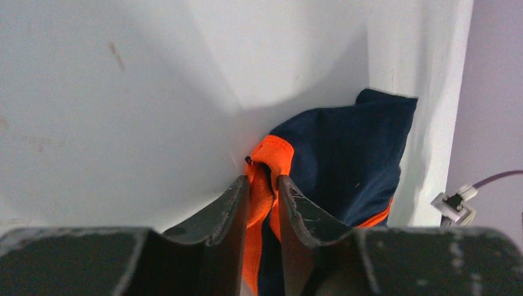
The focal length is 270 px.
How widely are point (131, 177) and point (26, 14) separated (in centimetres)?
6.2

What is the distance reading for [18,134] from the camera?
0.268 feet

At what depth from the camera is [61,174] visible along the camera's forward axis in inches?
3.60

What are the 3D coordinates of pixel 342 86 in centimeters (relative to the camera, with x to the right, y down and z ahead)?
(5.9, -4.5, 19.5)

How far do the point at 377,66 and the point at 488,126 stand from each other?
406 mm

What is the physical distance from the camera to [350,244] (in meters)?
0.039

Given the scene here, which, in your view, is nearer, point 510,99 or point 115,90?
point 115,90

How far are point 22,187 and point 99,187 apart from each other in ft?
0.072

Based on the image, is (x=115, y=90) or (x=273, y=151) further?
(x=273, y=151)

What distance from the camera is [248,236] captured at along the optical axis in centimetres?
14.9

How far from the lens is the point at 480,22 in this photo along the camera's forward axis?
423 millimetres

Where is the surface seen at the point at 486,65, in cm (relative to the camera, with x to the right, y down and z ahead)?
(37.4, -13.9, 44.0)

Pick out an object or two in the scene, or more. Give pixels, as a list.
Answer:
- orange band (272, 155)

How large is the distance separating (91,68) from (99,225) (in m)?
0.059

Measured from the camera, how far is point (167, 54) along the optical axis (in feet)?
0.349

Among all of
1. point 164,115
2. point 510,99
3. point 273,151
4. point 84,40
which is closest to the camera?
point 84,40

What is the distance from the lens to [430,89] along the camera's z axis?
32.7 cm

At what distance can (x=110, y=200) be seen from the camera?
104 millimetres
